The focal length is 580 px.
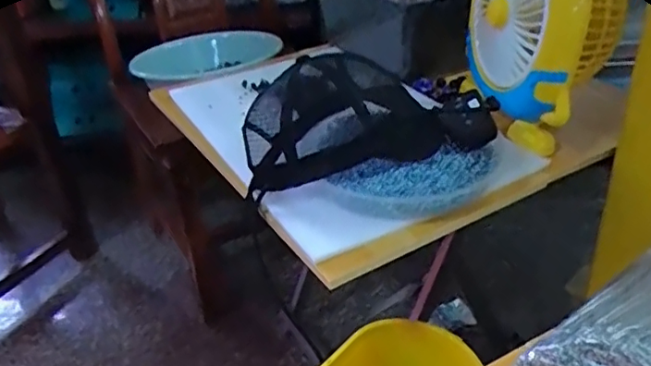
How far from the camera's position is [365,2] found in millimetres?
938

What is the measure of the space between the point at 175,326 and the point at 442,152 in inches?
30.01

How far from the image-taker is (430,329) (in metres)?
0.69

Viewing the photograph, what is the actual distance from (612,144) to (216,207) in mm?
798

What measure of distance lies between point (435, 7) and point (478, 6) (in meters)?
0.08

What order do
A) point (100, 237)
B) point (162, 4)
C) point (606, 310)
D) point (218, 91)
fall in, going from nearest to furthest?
1. point (606, 310)
2. point (218, 91)
3. point (162, 4)
4. point (100, 237)

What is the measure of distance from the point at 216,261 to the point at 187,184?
0.24m

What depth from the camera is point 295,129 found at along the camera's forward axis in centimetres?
66.3

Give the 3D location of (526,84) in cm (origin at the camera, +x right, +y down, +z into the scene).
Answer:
(23.6, -11.6, 67.6)

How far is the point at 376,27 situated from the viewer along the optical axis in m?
0.96

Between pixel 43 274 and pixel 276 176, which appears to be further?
pixel 43 274

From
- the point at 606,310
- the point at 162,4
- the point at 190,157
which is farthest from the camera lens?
the point at 162,4

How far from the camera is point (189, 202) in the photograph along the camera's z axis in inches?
47.94

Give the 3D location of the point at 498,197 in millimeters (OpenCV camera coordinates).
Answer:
(187, 15, 621)

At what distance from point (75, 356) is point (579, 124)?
102.1cm

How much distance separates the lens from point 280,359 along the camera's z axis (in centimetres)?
109.3

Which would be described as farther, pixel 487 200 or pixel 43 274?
pixel 43 274

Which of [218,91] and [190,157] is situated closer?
[218,91]

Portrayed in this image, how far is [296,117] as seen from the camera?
25.44 inches

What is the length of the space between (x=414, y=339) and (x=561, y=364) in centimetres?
31.2

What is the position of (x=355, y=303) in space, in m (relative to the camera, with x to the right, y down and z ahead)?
(0.064, 0.259, 1.234)

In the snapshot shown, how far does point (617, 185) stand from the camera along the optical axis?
0.69 metres

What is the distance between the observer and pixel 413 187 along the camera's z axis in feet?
1.98
